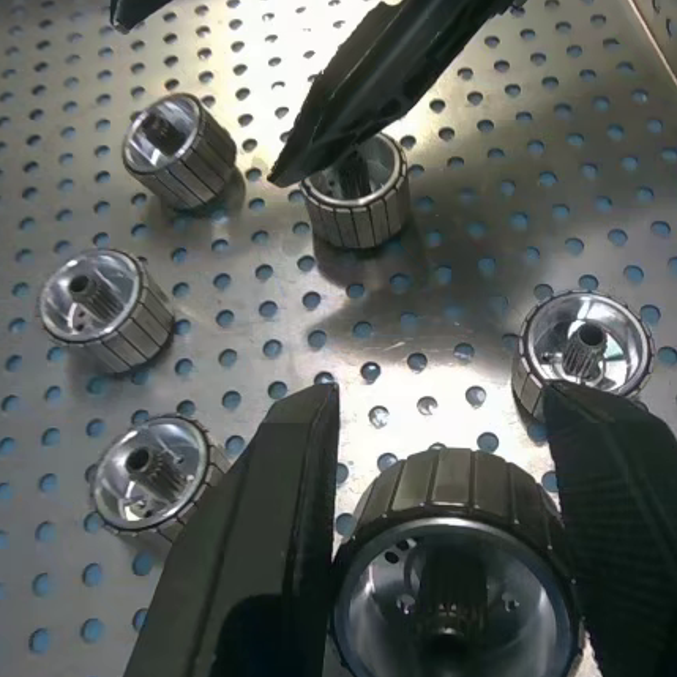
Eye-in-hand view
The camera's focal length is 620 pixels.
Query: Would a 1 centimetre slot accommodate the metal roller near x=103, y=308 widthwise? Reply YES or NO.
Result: NO
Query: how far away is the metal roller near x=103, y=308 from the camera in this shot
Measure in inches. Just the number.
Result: 7.5
